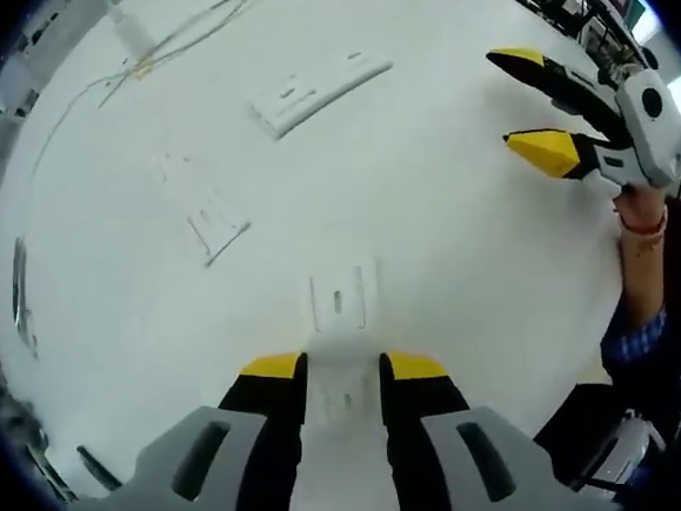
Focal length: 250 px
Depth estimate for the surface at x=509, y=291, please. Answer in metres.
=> 0.149 m
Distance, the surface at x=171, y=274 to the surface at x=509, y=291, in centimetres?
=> 24.5 cm
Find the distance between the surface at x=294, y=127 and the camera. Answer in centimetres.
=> 15.1 cm
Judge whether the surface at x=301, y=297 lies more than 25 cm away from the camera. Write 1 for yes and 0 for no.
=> 0
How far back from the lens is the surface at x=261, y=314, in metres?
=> 0.147 m
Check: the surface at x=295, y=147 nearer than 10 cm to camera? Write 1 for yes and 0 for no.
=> 0
